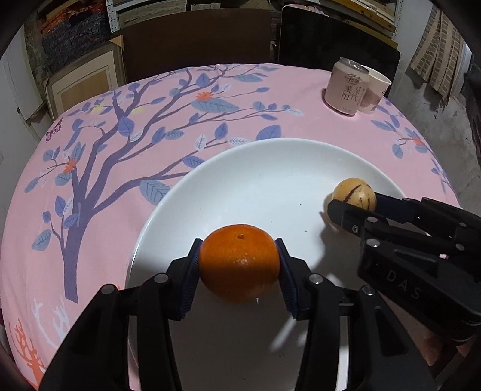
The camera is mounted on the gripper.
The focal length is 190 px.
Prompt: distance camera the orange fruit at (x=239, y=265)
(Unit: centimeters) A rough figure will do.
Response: 9 cm

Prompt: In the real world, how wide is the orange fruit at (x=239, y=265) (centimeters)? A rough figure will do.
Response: 4 cm

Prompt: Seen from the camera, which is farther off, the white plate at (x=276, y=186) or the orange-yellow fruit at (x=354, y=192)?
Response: the white plate

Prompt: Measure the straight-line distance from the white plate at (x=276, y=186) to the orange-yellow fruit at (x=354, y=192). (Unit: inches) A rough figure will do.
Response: 3 in

